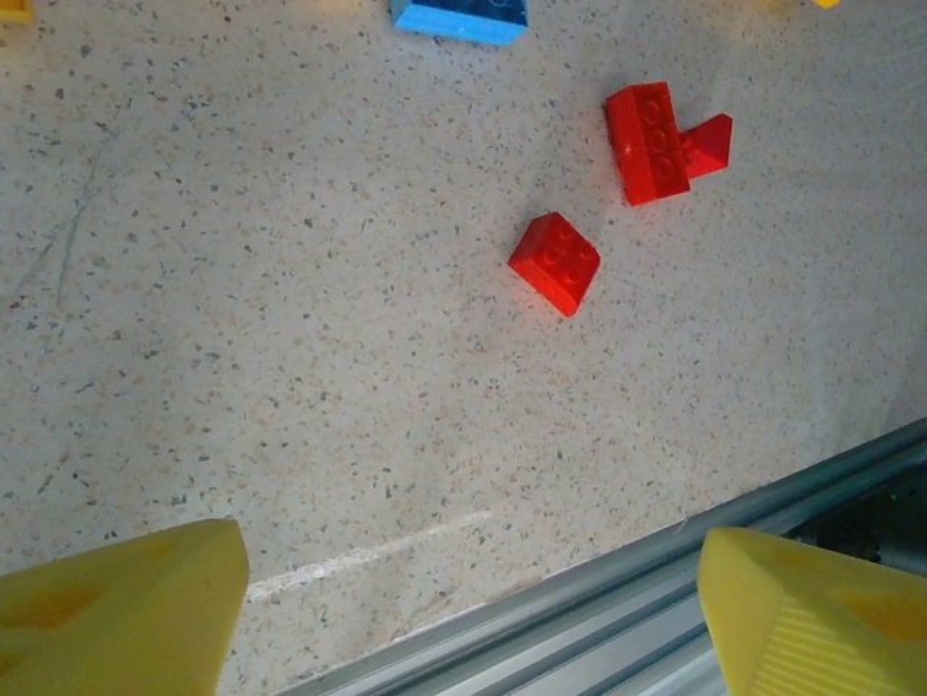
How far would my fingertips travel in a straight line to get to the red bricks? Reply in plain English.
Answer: Measured at the fingertips, my distance to the red bricks is 20.7 centimetres.
